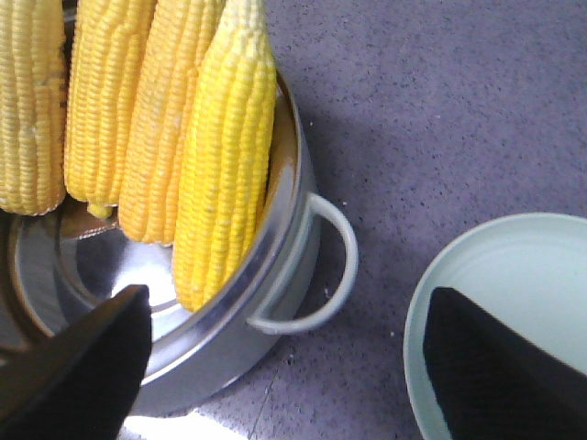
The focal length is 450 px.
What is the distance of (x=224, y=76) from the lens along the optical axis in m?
0.216

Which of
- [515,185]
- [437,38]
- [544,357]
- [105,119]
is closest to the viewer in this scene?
[544,357]

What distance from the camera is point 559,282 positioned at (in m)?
0.315

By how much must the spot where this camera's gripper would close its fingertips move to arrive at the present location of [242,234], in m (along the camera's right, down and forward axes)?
(-0.030, -0.014, 0.123)

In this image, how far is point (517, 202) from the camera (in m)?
0.350

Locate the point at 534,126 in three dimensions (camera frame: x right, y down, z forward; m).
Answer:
(0.191, -0.063, 0.376)

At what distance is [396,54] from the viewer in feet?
1.366

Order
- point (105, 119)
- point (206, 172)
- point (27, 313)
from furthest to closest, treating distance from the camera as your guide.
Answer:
point (27, 313) → point (105, 119) → point (206, 172)

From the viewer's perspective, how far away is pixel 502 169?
363mm

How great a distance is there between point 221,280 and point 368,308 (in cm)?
12.6

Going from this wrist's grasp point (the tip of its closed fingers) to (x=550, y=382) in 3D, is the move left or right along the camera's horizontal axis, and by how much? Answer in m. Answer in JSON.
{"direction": "right", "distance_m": 0.042}

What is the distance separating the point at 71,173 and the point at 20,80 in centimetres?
6.1

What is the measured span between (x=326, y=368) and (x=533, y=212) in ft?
0.629

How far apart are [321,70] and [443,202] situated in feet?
0.534

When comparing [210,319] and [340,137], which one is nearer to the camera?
[210,319]

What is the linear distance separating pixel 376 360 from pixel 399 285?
0.055 meters

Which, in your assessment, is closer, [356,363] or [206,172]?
[206,172]

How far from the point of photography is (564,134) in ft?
1.217

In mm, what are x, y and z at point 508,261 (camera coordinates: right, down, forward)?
(146, 40, 321)

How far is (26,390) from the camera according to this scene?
0.070m

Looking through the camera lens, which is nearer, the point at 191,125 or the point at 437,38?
the point at 191,125

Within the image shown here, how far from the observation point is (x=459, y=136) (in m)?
0.378

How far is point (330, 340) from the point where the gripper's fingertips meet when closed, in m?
0.213

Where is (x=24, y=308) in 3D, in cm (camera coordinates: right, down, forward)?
(-18.0, 6.8, 30.0)

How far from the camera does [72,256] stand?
12.72 inches

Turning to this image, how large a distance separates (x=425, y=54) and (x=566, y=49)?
0.393 ft

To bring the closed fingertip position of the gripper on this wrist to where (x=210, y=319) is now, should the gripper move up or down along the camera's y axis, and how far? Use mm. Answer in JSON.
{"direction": "down", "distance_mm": 22}
